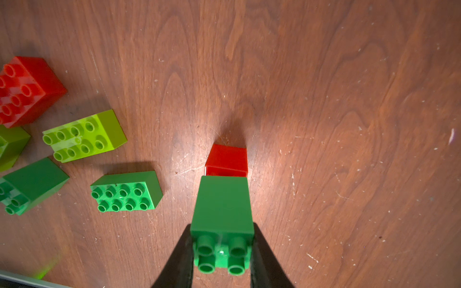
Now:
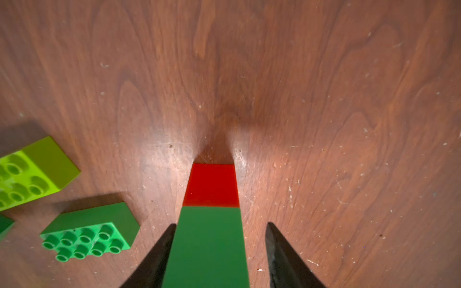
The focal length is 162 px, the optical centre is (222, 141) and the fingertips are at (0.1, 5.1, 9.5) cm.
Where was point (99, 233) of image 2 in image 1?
[134, 189]
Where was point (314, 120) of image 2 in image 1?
[315, 115]
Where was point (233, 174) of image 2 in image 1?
[245, 155]
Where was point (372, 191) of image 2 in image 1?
[369, 188]
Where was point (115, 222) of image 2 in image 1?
[147, 183]
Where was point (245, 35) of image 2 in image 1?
[263, 45]
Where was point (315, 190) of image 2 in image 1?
[315, 180]
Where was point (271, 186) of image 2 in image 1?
[277, 171]
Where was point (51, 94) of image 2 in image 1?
[121, 78]
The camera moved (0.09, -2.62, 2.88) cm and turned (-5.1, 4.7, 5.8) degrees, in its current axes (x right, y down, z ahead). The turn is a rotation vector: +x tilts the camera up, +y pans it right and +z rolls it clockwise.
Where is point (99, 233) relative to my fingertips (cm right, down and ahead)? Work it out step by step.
Match in image 1: (134, 189)
Lens distortion: small
Without the rotation = (134, 189) rotated by (5.1, -4.7, -5.8) degrees = (123, 185)
Parallax in y = 185 − 233 = -48 px
Pixels from centre = 185 − 141 = 44 px
Depth = (focal length × move down − pixels from centre × move ahead) ÷ parallax = (162 × (-2.62) − 44 × 2.88) ÷ (-48) = (-424.44 − 126.72) ÷ (-48) = -551.16 ÷ (-48) = 11.5 cm
Right of the camera ≈ -8.8 cm
Down from the camera ≈ 6.2 cm
From the fingertips = (right, down, depth) − fingertips = (-8.8, 6.2, 11.5) − (0.1, 5.1, 9.5) = (-8.9, 1.1, 2.0) cm
Would the fingertips close on that exact spot? no
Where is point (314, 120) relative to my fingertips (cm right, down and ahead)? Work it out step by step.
Match in image 1: (315, 115)
Lens distortion: small
Without the rotation = (315, 115) rotated by (5.1, -4.7, -5.8) degrees = (296, 93)
Parallax in y = 93 − 120 = -27 px
Pixels from centre = 93 − 141 = -48 px
Depth = (focal length × move down − pixels from centre × move ahead) ÷ parallax = (162 × (-2.62) − (-48) × 2.88) ÷ (-27) = (-424.44 − (-138.24)) ÷ (-27) = -286.2 ÷ (-27) = 10.6 cm
Right of the camera = (x − centre x) × depth ÷ focal length = (314 − 222) × 10.6 ÷ 162 = 6.0 cm
Down from the camera = (y − centre y) × depth ÷ focal length = (120 − 141) × 10.6 ÷ 162 = -1.4 cm
From the fingertips = (right, down, depth) − fingertips = (6.0, -1.4, 10.6) − (0.1, 5.1, 9.5) = (5.9, -6.5, 1.1) cm
Would the fingertips close on that exact spot? no
